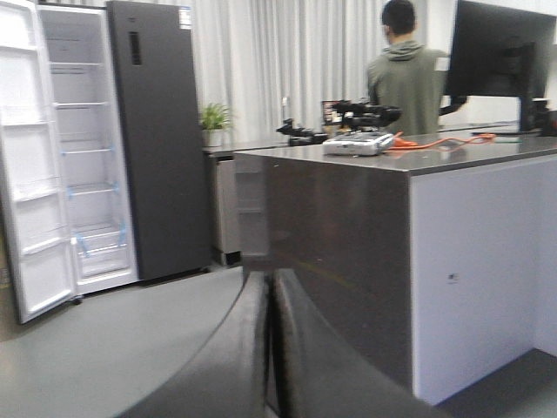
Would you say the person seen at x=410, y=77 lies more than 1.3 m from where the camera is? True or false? true
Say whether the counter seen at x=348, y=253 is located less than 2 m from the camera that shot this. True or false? true
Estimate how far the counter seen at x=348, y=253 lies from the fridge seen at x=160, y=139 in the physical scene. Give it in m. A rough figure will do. 2.0
